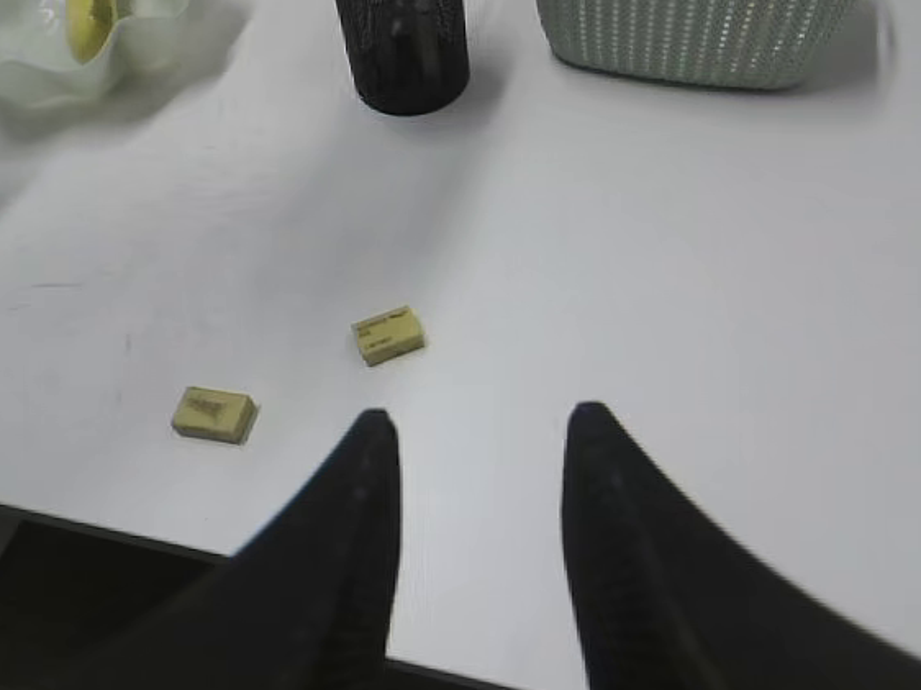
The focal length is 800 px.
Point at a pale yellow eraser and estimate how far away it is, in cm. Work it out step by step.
Pixel: (387, 335)
Endpoints: (359, 347), (418, 324)
Size in the image = √((418 - 359)² + (347 - 324)²) = 63 px
True size ≈ 3.1 cm
Distance from the camera = focal length × true size / size in the image = 800 × 3.1 / 63 = 39.4 cm
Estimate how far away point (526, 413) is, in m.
0.371
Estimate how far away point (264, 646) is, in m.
0.064
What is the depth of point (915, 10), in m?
0.534
